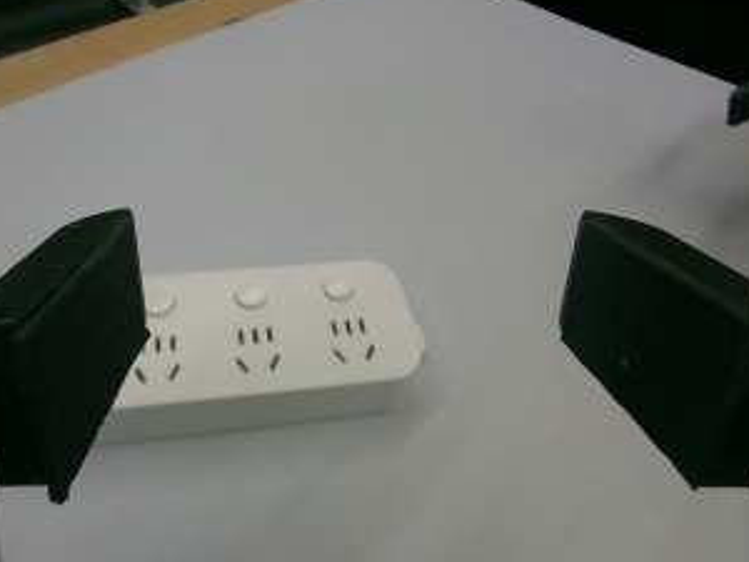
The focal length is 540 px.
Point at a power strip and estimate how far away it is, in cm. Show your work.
Location: (285, 345)
Edge pixels: (248, 272), (264, 423)
Apparent size = √((264 - 248)² + (423 - 272)²) = 152 px
Real size ≈ 7.1 cm
Depth = focal length × real size / apparent size = 540 × 7.1 / 152 = 25.2 cm
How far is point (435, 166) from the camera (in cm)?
38.2
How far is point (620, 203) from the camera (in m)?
0.368
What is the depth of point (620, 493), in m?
0.238
